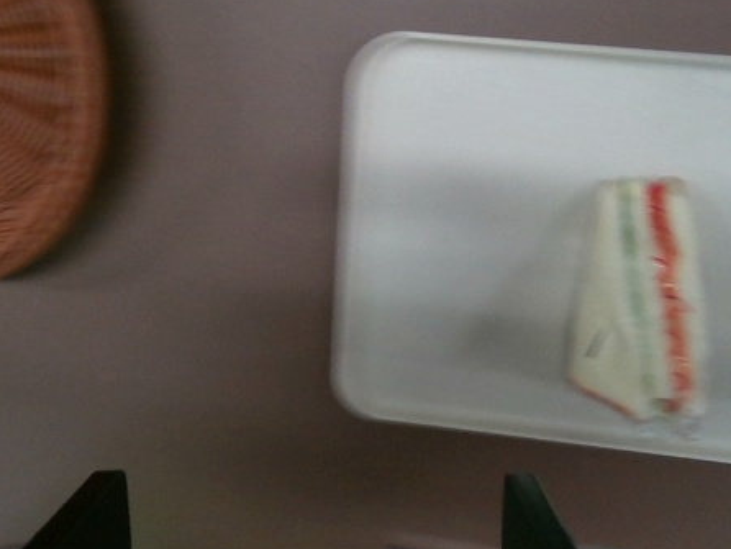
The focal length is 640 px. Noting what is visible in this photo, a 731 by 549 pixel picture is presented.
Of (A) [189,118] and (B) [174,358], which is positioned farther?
(B) [174,358]

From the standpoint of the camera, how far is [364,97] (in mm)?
391

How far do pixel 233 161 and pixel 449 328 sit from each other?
0.603ft

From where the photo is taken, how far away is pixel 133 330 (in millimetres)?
474

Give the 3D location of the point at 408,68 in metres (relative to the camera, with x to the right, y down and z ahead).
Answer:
(0.026, -0.124, 0.381)

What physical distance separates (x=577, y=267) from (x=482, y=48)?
0.151 meters

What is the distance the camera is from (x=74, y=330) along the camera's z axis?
18.93 inches

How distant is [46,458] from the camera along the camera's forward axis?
0.529 meters

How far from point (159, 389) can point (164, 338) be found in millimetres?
45

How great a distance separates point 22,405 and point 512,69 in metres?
0.452

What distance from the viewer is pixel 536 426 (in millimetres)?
456

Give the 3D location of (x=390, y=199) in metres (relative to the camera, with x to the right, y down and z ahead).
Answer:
(0.016, -0.049, 0.411)

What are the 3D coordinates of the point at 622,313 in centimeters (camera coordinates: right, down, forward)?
(15.2, 2.3, 37.5)

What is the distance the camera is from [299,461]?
49.6 cm

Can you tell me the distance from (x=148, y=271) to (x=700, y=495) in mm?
432

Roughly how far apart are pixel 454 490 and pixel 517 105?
0.289 metres

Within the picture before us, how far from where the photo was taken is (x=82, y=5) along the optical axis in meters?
0.354

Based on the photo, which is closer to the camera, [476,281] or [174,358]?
[476,281]

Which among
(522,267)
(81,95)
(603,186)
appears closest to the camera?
(81,95)

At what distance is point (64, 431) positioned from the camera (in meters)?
0.517

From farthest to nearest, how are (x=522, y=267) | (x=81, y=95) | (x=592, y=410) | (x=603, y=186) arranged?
(x=592, y=410)
(x=522, y=267)
(x=603, y=186)
(x=81, y=95)

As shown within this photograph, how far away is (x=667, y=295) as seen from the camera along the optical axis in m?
0.367

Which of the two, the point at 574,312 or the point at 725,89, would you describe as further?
the point at 574,312
